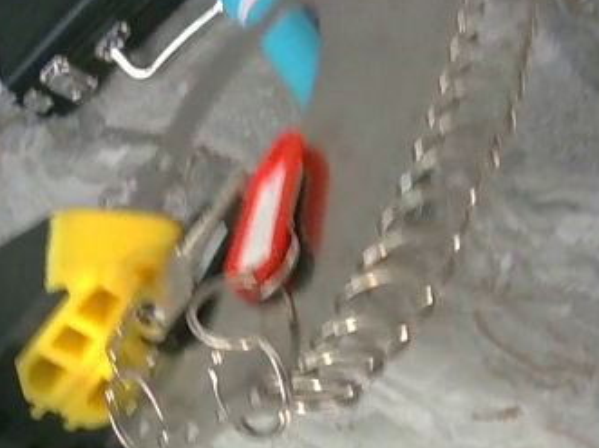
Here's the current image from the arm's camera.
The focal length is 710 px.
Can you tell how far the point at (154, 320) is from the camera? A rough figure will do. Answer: 7 in
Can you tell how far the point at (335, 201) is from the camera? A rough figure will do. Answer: 6 in
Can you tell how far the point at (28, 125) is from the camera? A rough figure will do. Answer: 25 in
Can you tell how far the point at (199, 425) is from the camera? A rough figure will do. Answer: 6 in
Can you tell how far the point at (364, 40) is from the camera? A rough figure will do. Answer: 7 in
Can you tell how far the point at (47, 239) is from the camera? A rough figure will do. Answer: 8 in
